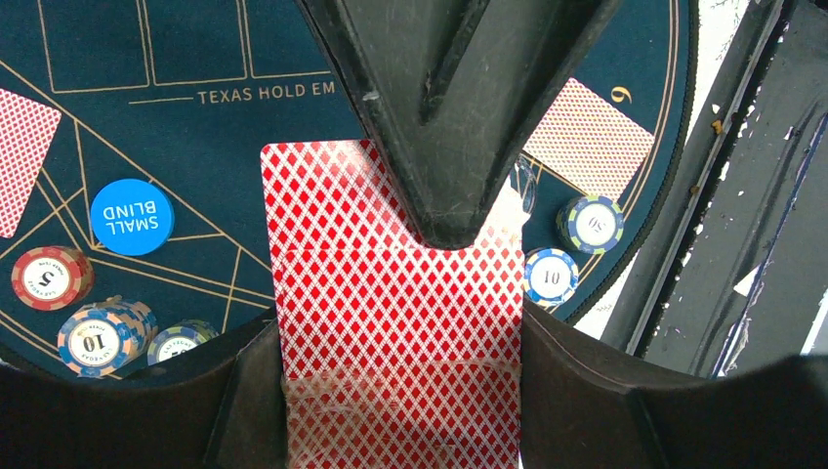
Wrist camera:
<question>Determine the physical width of the blue disc at (x=130, y=212).
1. 7.2 cm
2. 5.0 cm</question>
<answer>2.</answer>
<question>Where along the depth axis is the blue disc at (x=130, y=212), counting from the camera?
1. 51.4 cm
2. 27.0 cm</question>
<answer>2.</answer>
